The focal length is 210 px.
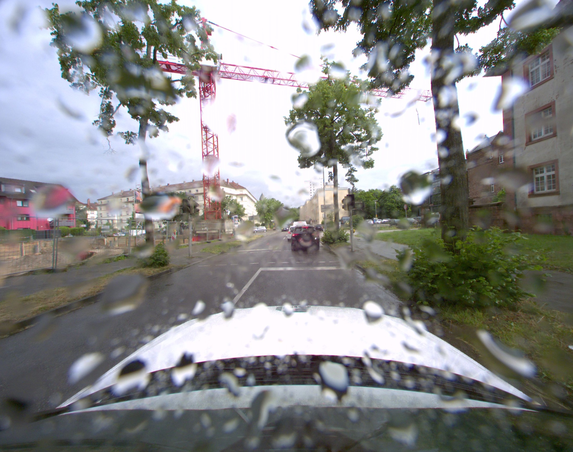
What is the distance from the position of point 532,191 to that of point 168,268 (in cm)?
2105

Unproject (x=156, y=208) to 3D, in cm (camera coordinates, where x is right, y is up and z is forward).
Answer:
(-1115, 130, 1787)

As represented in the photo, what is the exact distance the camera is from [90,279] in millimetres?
6382

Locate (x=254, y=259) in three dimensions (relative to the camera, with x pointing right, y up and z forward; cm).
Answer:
(-172, -164, 1028)

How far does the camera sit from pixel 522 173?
14.1m

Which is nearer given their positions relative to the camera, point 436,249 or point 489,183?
point 436,249

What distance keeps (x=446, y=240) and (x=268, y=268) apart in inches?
214

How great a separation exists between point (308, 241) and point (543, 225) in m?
14.3

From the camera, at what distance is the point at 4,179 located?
45.1 meters

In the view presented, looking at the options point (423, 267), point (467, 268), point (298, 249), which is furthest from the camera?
point (298, 249)

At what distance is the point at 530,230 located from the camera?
1380cm

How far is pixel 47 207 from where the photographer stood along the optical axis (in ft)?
156

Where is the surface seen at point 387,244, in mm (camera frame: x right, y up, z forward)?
(5652, -1125, 12516)

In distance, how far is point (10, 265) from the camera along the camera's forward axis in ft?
82.7

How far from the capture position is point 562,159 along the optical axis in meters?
12.0

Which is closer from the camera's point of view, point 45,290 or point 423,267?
point 423,267

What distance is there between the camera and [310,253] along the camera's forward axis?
1270 cm

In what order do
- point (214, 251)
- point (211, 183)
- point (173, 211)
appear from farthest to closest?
point (173, 211), point (211, 183), point (214, 251)

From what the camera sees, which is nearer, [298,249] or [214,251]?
[298,249]

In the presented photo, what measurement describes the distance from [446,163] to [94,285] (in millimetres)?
8579

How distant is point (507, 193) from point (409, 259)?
17494 mm

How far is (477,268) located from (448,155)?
200cm

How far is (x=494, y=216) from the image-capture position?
630 inches
